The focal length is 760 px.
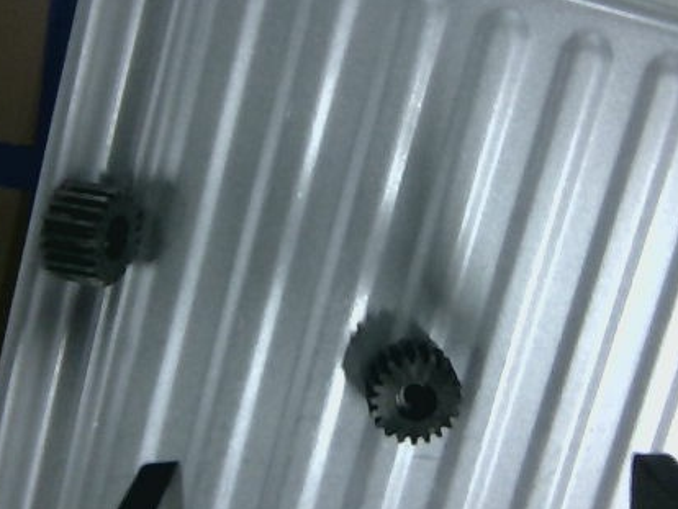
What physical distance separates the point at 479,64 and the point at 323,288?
0.207 feet

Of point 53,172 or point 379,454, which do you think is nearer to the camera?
point 53,172

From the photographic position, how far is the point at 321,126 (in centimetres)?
17.3

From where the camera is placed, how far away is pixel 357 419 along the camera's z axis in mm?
188

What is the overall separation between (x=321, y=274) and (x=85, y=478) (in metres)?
0.08

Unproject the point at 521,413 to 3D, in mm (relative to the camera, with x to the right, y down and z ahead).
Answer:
(45, 39, 189)

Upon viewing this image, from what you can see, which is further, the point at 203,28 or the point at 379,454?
the point at 379,454

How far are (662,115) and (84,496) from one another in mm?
164

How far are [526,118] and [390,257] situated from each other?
4.5 centimetres

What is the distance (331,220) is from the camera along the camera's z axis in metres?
0.18

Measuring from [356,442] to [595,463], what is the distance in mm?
60

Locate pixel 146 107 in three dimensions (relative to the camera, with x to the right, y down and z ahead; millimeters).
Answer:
(-43, -33, 170)

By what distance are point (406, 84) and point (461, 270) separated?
4.6 centimetres

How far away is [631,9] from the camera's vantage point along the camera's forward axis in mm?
169

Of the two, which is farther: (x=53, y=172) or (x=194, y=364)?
(x=194, y=364)

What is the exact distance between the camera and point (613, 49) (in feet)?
0.56

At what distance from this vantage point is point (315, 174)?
0.574 ft

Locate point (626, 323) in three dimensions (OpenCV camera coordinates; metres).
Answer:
(0.069, 0.017, 0.185)

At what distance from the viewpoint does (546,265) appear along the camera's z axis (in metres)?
0.18

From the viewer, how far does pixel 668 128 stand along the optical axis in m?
0.17

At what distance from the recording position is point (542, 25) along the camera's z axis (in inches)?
6.66
